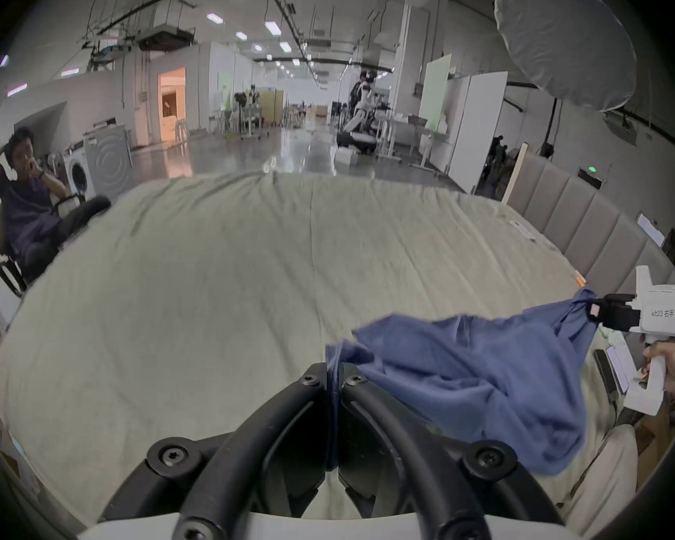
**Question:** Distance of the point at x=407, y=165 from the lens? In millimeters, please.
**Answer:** 3500 mm

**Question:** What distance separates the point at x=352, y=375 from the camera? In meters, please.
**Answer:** 0.091 m

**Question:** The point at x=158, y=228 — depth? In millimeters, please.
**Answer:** 476 mm

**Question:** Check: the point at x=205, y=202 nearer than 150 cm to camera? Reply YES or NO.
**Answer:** YES

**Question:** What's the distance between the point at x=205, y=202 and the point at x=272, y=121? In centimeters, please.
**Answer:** 685.5 cm

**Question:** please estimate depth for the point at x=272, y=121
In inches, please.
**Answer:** 223.5 in

